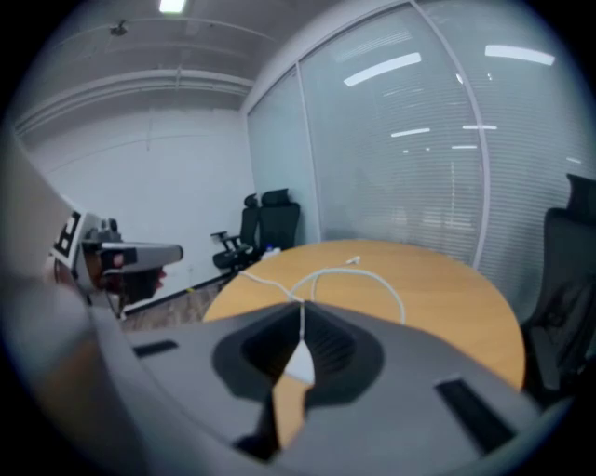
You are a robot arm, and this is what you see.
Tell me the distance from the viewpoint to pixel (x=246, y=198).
The depth is 182.9 cm.
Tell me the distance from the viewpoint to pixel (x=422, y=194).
The depth is 59.6 cm.
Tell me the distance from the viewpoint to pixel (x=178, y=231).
The depth is 146.8 cm.
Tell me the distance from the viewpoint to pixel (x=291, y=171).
The depth is 128.5 cm.
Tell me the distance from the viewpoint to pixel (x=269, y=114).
The depth is 127.8 cm.
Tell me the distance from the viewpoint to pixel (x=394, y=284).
The depth is 39.6 cm.
